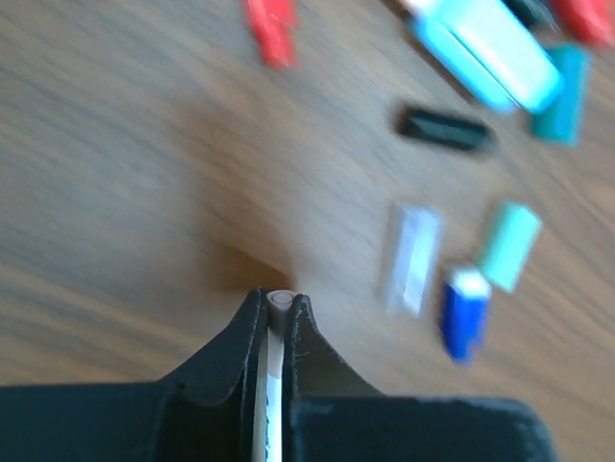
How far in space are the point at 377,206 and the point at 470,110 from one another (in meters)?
0.05

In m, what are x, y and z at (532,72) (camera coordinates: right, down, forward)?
(0.069, -0.049, 0.128)

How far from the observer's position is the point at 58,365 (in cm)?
15.4

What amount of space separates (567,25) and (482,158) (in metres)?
0.05

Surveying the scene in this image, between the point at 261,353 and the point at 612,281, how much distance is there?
17.5 cm

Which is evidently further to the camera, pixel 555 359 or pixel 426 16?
pixel 555 359

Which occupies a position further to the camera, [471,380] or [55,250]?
[471,380]

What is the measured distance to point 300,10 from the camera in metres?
0.13

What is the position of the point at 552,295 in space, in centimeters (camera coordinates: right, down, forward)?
(10.8, 2.8, 18.2)

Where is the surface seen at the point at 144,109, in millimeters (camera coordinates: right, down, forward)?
(-51, -38, 129)

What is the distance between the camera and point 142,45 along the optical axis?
0.12 meters

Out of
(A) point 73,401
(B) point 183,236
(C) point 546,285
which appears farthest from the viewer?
(C) point 546,285

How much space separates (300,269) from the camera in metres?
0.16

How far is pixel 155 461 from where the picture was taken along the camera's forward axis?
0.106 ft

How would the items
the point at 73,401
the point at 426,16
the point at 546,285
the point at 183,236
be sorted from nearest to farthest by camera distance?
the point at 73,401 → the point at 426,16 → the point at 183,236 → the point at 546,285

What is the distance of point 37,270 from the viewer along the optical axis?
0.14m

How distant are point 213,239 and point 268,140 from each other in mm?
40

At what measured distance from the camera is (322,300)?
163mm

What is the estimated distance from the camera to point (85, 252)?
14.1 cm

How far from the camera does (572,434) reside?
0.22 metres

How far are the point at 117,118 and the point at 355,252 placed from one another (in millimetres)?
94

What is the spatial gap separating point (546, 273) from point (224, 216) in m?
0.14

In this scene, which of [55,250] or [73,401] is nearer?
[73,401]
